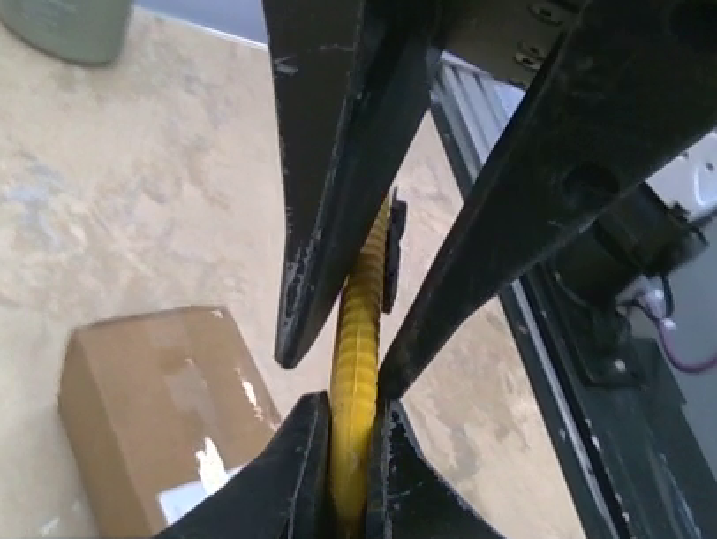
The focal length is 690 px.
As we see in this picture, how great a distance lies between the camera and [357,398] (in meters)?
0.128

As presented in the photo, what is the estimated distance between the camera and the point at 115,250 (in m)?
0.420

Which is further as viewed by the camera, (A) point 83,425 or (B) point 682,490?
(B) point 682,490

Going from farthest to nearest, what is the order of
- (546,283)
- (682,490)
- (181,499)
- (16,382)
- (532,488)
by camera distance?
(546,283), (682,490), (532,488), (16,382), (181,499)

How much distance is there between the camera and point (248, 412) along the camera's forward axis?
1.016 feet

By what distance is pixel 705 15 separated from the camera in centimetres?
6.9

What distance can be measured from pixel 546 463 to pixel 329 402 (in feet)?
1.231

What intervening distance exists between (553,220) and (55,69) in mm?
475

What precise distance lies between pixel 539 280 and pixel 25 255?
0.392m

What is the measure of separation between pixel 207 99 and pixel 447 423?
30.8cm

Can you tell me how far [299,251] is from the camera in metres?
0.133

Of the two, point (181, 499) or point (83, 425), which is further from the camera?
point (83, 425)

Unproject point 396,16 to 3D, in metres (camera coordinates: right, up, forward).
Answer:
(0.006, 0.038, 0.105)

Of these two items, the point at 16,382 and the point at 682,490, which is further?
the point at 682,490

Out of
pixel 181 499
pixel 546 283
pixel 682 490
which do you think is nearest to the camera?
pixel 181 499

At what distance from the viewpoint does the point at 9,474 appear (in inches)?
12.49

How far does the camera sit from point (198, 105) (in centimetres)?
53.8

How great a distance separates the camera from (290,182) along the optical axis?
0.124 meters

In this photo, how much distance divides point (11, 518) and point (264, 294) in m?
0.196

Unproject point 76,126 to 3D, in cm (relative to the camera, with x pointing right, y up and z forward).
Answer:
(-18.7, 9.5, 46.9)

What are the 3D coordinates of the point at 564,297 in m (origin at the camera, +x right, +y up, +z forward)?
(0.174, -0.024, 0.574)

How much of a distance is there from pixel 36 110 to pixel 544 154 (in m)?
0.443

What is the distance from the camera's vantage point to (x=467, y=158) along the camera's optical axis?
0.671 metres
